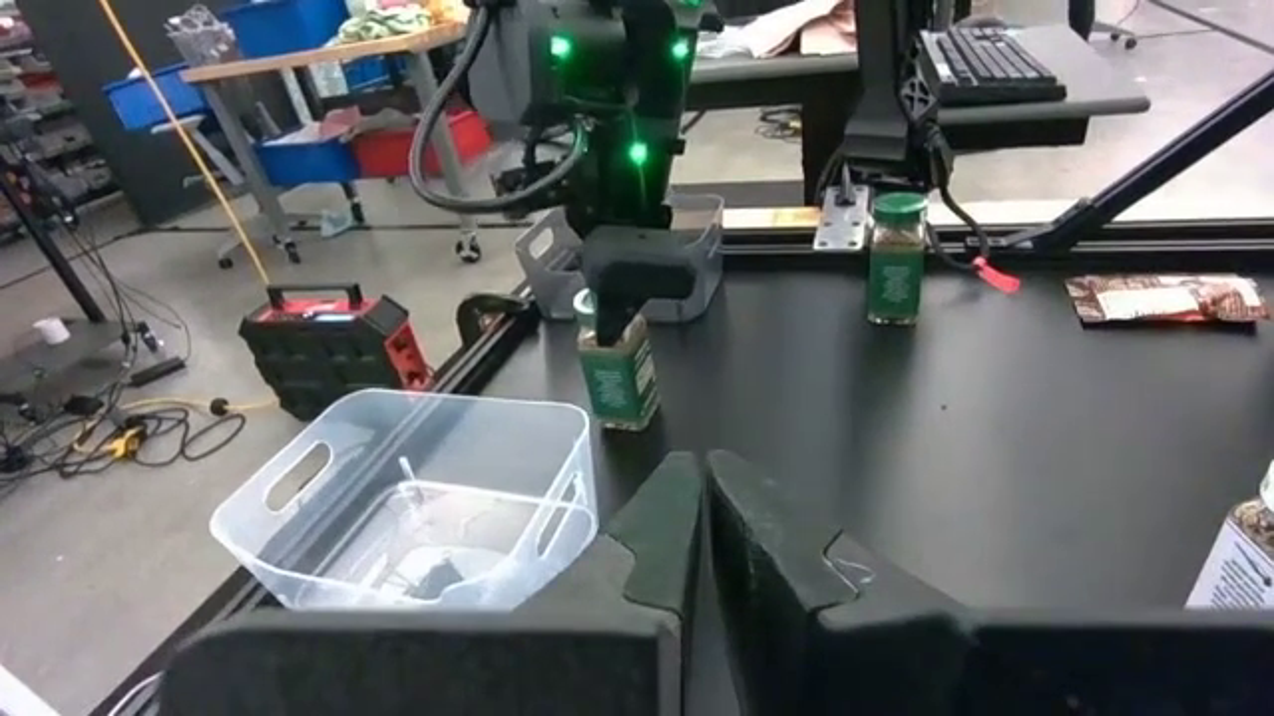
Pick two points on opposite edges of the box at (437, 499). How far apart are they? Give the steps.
Physical span ≈ 21.7 cm
Endpoints: (228, 497), (596, 502)
Span in the image = √((596 − 228)² + (502 − 497)²) = 368 px
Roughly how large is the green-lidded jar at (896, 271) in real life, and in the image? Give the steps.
Physical span ≈ 11.0 cm
Endpoints: (894, 322), (901, 193)
Span in the image = √((901 − 894)² + (322 − 193)²) = 129 px
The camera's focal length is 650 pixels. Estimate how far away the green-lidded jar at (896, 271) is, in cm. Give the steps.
Distance from the camera = focal length × physical span ÷ span in the image = 650 × 11.0 ÷ 129 = 55.4 cm
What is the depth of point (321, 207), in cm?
399.7
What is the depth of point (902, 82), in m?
0.553
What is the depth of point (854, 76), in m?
0.897
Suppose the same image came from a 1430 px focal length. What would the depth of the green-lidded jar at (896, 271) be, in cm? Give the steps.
Distance from the camera = focal length × physical span ÷ span in the image = 1430 × 11.0 ÷ 129 = 121.9 cm
